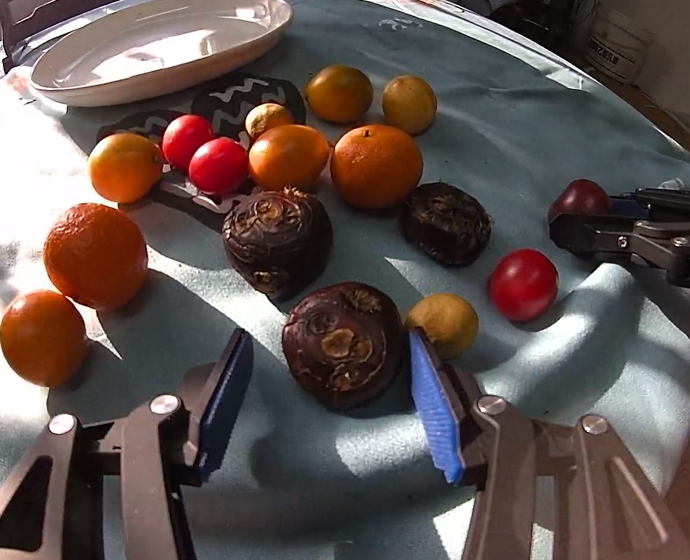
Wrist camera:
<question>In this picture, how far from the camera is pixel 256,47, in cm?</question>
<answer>approx. 21.9 centimetres</answer>
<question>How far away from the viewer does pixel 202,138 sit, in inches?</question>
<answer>approx. 6.7 inches</answer>
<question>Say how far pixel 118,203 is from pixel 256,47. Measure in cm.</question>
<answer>approx. 15.0 centimetres</answer>
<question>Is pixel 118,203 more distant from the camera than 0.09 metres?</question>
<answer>yes</answer>
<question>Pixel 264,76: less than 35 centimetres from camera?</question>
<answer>yes</answer>
